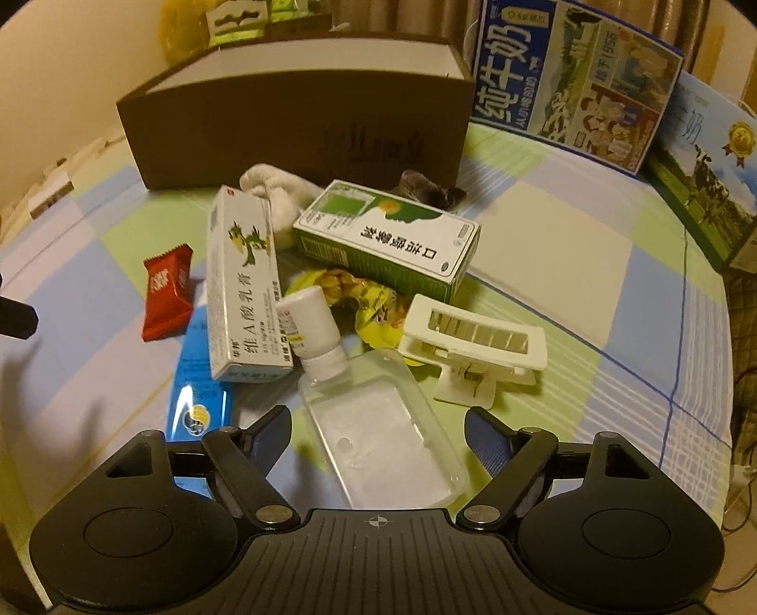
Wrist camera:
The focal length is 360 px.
Prompt: The small white bottle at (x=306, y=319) vs the green-and-white box at (x=403, y=244): which one is larger in actual size?
Response: green-and-white box

Prompt: right or left: where does the white clip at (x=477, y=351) have to go to get to the small white bottle?
Response: left

Prompt: In the image, should the green-and-white box at (x=403, y=244) move up or down to reach the white clip?
Response: down

Prompt: Measured from the camera's view, what's the offset of the small white bottle at (x=306, y=319) from the green-and-white box at (x=403, y=244) in left/right, up/down and forward/back? (in mm)
Response: 52 to the left; 47 down; 36 back

